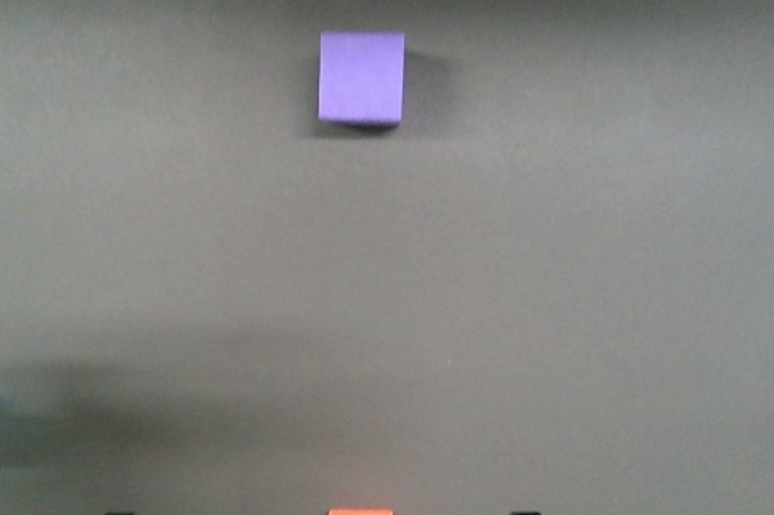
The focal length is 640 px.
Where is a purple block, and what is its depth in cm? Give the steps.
Position in the image: (360, 64)
Opposite edges: (362, 33), (362, 125)
Size in pixels = 125 - 33 = 92 px
Physical size: about 6.5 cm
Distance from the camera = focal length * physical size / size in pixels = 640 * 6.5 / 92 = 45.2 cm
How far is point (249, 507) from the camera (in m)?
0.608
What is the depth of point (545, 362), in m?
0.560
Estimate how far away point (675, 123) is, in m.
0.512
